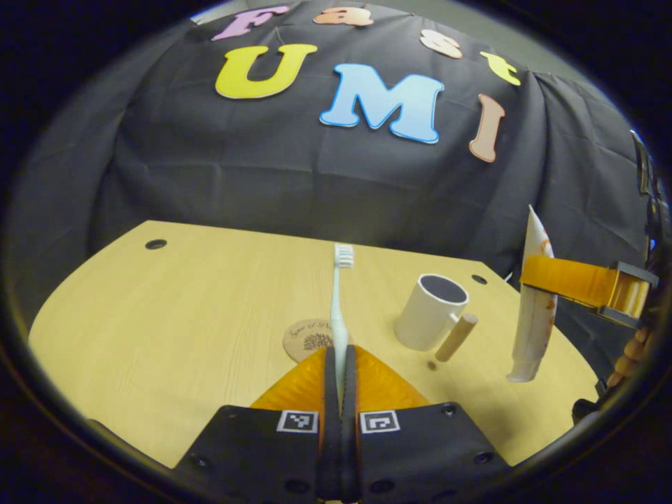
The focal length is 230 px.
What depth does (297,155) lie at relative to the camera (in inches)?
26.50

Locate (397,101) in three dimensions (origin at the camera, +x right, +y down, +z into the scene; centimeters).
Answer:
(21.1, -61.2, 60.3)

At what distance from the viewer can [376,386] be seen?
0.089 metres

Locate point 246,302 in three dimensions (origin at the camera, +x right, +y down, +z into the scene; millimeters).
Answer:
(-165, 104, 376)

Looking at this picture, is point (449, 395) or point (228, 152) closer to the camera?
point (449, 395)

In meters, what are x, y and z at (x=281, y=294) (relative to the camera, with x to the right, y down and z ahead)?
(-0.108, 0.094, 0.423)

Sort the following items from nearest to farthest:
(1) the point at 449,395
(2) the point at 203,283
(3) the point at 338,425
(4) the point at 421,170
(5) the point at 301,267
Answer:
(3) the point at 338,425, (1) the point at 449,395, (2) the point at 203,283, (5) the point at 301,267, (4) the point at 421,170

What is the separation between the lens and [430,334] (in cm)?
31.0

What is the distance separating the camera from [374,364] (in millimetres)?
114

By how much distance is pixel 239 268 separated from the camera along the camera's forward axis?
0.481 m

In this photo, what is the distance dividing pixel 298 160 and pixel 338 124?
19.7 centimetres

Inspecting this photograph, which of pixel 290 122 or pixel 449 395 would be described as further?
pixel 290 122

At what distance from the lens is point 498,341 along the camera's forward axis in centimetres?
35.9

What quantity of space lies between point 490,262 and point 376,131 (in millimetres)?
892

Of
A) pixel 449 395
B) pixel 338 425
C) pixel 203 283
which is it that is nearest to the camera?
pixel 338 425

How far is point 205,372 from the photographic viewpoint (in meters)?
0.214

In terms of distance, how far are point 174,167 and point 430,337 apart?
0.962 m

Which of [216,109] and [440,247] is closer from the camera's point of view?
[216,109]

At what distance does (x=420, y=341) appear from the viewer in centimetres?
32.0

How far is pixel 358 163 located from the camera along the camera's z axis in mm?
707

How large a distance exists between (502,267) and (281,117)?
129.1 cm

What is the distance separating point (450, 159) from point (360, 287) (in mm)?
664

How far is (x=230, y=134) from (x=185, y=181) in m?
0.257
